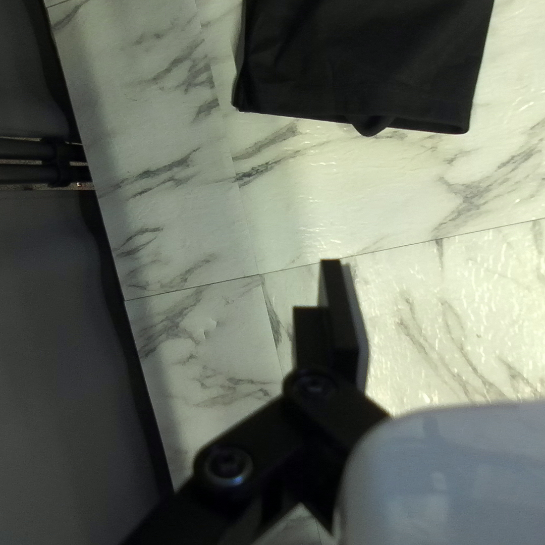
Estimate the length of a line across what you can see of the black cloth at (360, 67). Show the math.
Real size: about 21.2 cm
Edge pixels: (240, 67), (478, 67)
Apparent size = 478 - 240 = 238 px
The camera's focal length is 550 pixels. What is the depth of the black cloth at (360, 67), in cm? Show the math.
Depth = focal length * real size / apparent size = 550 * 21.2 / 238 = 49.0 cm
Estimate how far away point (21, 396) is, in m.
0.464
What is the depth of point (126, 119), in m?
0.556
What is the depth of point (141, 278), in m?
0.584
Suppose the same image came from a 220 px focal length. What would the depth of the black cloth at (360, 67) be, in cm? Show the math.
Depth = focal length * real size / apparent size = 220 * 21.2 / 238 = 19.6 cm
